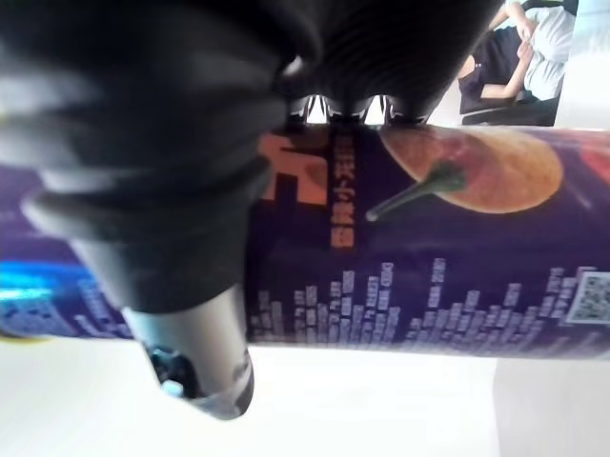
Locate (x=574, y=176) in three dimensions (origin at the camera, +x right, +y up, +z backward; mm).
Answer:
(72, 16, -74)

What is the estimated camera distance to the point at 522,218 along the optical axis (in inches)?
2.81

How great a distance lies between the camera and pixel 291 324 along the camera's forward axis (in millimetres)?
80

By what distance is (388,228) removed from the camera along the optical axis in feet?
0.238

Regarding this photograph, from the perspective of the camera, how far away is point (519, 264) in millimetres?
71

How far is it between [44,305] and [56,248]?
0.058 ft

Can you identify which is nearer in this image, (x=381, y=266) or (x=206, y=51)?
(x=206, y=51)

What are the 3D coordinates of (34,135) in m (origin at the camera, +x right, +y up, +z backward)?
(-0.040, 0.016, -0.043)

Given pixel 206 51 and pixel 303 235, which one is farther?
pixel 303 235

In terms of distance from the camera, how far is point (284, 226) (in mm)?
74

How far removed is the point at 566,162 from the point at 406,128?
0.042m

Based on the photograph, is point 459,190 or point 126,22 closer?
point 126,22

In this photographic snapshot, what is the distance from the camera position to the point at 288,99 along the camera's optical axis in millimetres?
79

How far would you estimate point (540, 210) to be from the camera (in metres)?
0.072

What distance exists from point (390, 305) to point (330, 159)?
0.042 metres

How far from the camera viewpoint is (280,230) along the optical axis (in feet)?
0.241

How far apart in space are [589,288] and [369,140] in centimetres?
6.7

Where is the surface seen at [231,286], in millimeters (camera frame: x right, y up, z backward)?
(-15, -11, -66)

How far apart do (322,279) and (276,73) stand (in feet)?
0.155

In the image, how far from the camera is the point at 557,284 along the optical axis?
0.071 metres

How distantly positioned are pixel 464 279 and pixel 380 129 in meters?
0.047
